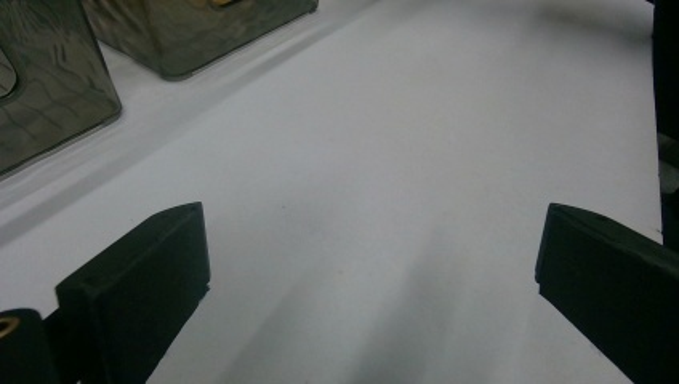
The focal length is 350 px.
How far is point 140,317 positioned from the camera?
0.064 m

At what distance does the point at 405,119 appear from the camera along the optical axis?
0.688ft

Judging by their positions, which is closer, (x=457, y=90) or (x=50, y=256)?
(x=50, y=256)

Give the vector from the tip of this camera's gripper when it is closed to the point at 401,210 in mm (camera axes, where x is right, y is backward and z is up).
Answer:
(19, -51, -1)

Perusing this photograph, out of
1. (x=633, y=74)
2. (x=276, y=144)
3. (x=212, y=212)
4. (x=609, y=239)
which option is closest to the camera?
(x=609, y=239)

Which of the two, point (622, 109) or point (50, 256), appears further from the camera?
point (622, 109)

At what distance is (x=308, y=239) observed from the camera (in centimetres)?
14.8

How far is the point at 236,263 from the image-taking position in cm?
13.6

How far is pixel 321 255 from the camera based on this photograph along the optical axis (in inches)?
5.67

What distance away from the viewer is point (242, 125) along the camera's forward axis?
18.6cm

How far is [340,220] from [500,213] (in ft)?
0.267

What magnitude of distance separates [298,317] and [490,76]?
0.225m

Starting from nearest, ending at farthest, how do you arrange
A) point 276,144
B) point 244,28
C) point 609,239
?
point 609,239, point 276,144, point 244,28

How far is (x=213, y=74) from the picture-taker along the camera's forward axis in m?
0.211

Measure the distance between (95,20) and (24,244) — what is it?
0.467ft

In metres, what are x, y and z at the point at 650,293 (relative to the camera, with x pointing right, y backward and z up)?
(0.053, -0.059, -0.017)

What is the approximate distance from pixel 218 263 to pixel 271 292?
24 millimetres

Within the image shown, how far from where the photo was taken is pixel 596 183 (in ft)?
0.650

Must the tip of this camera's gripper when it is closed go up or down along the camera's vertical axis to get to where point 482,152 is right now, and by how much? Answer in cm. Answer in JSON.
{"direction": "up", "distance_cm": 3.0}

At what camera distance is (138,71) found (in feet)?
0.664

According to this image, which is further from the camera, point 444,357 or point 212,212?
point 212,212

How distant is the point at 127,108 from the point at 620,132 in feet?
1.010

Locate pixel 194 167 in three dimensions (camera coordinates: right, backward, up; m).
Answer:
(-0.068, -0.164, 0.012)

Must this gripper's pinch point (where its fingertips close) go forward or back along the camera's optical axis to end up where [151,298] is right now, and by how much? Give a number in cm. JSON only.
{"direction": "back", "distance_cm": 4.7}

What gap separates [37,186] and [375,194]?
147mm

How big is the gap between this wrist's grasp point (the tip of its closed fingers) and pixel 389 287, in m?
0.041

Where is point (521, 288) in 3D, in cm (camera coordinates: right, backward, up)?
(7.7, -14.7, -4.1)
